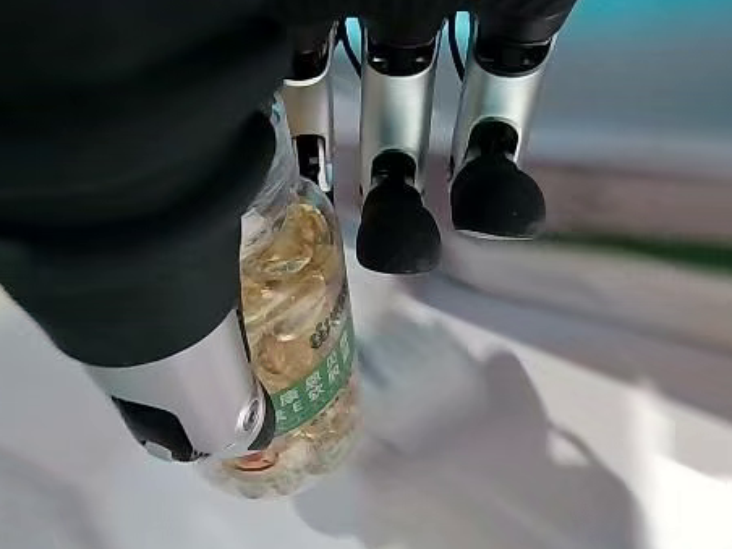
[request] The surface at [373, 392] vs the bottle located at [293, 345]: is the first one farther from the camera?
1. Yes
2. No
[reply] 1. Yes
